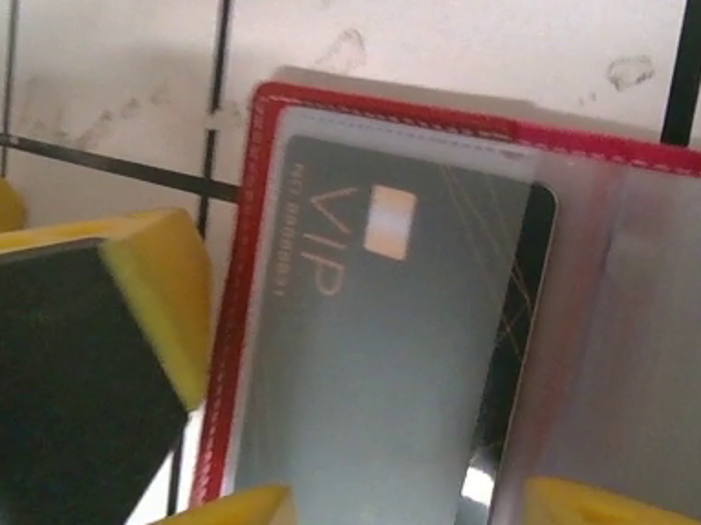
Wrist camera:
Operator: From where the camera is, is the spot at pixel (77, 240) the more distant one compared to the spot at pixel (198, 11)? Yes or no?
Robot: No
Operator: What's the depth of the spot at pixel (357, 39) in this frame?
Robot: Approximately 13.3 cm
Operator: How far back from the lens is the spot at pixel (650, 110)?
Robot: Approximately 9.9 cm
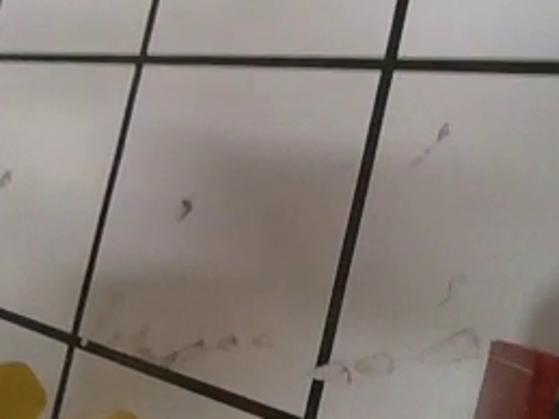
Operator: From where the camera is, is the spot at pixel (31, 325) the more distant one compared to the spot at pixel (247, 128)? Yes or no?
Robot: Yes
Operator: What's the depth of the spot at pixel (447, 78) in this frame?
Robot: Approximately 22.4 cm
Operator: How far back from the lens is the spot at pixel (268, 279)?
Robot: Approximately 24.4 cm
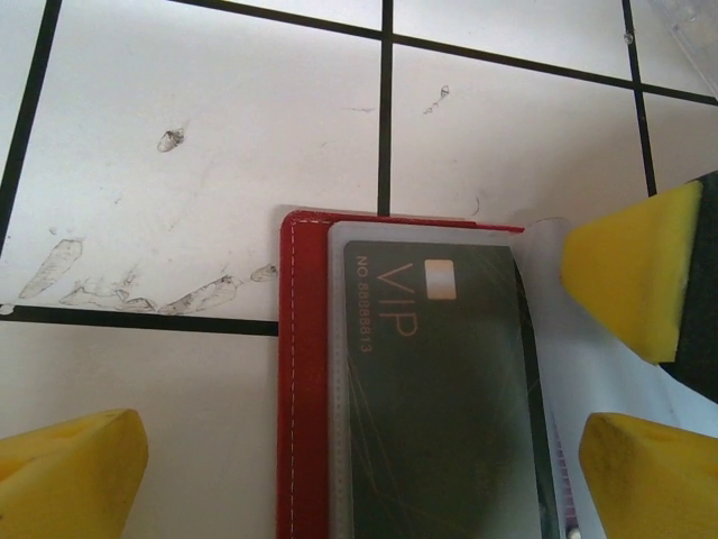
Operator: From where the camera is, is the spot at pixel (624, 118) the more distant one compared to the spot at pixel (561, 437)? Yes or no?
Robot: Yes
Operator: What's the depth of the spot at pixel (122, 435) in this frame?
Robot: Approximately 8.6 cm
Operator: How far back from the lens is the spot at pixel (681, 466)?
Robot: Approximately 6.8 cm
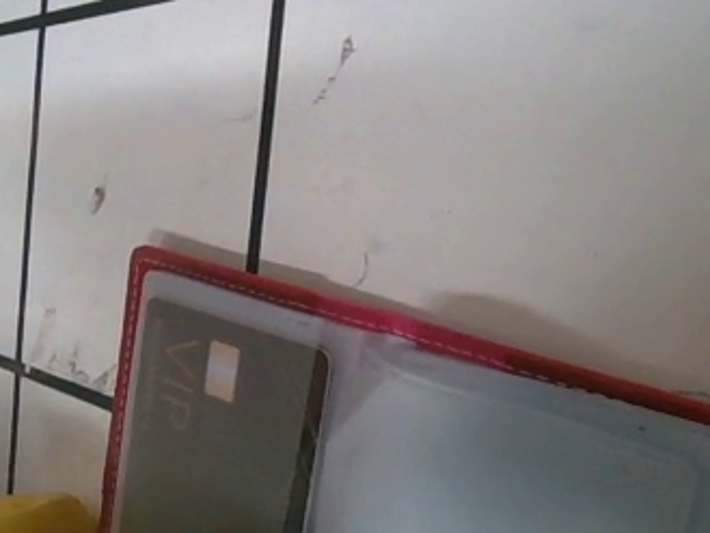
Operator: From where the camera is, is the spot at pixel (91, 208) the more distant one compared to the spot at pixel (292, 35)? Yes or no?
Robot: Yes
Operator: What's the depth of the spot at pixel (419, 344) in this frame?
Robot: Approximately 14.5 cm
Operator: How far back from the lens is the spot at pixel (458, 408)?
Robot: Approximately 13.7 cm
